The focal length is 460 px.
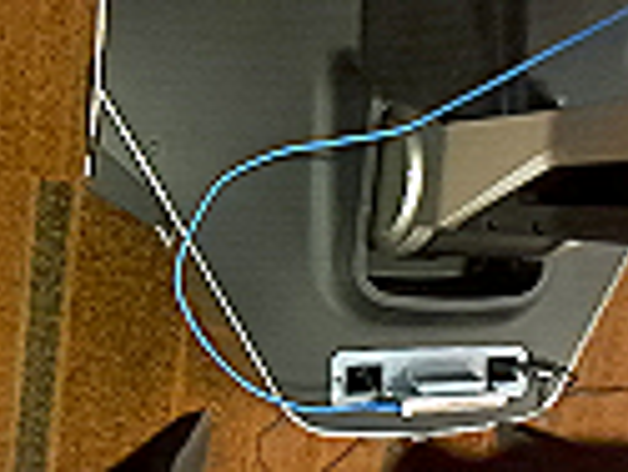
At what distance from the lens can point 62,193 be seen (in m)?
0.614

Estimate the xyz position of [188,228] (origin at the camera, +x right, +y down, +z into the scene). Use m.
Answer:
(-0.103, -0.006, 0.365)

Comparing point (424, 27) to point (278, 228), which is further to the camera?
point (424, 27)

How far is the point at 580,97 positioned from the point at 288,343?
0.408 meters

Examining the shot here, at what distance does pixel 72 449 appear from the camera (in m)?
0.661

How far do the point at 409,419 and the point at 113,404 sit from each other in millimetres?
465

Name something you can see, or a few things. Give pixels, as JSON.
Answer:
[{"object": "blue cable", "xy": [203, 208]}]

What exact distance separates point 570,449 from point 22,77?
27.82 inches

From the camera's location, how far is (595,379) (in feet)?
3.349

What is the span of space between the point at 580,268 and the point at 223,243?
38.5 centimetres

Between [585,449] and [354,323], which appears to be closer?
[585,449]

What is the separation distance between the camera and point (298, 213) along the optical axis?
38.8cm

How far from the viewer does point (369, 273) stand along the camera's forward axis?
467 millimetres

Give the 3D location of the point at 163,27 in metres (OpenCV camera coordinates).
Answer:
(-0.123, -0.170, 0.361)

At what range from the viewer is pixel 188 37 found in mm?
367

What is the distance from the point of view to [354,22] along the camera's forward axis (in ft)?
1.361

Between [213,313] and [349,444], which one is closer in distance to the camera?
[213,313]

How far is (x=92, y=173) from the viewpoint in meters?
0.413
